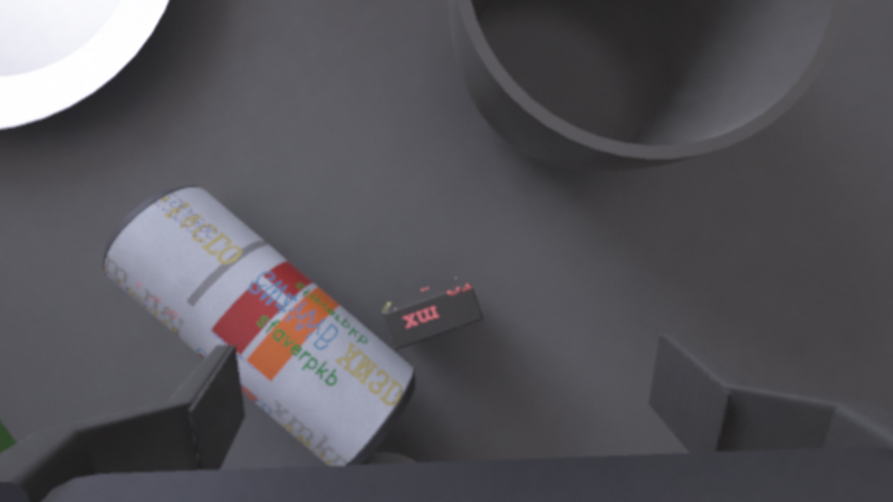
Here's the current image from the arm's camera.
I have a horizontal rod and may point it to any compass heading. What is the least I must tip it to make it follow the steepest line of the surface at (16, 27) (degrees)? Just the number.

0

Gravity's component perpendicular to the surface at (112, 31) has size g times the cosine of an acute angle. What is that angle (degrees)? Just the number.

23

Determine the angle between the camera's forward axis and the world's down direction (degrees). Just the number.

5

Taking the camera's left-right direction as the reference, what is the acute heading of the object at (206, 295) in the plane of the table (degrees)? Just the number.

40

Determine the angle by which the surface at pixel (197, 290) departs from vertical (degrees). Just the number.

89

